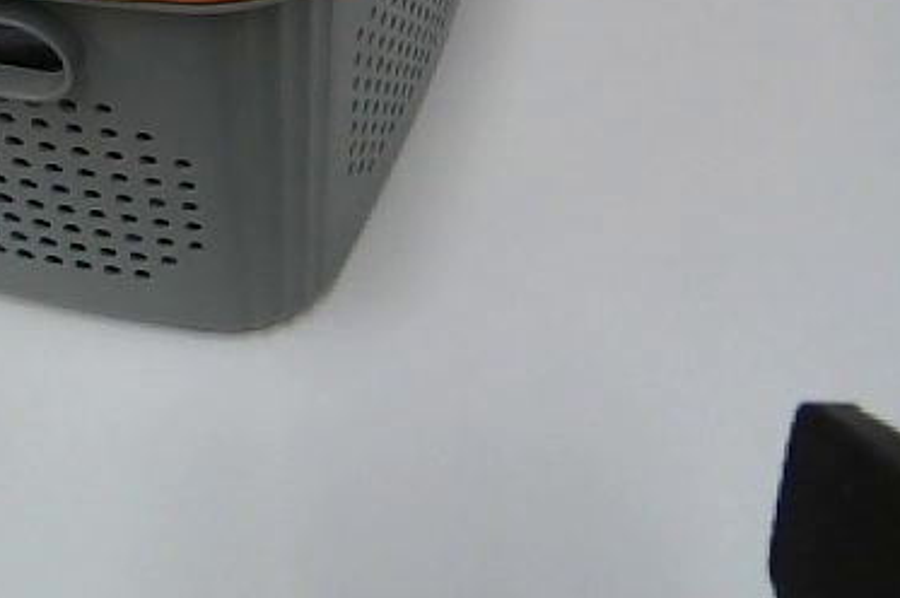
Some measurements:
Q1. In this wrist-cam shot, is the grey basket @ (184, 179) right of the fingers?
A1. No.

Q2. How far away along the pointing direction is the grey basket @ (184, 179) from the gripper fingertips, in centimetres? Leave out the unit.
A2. 23.1

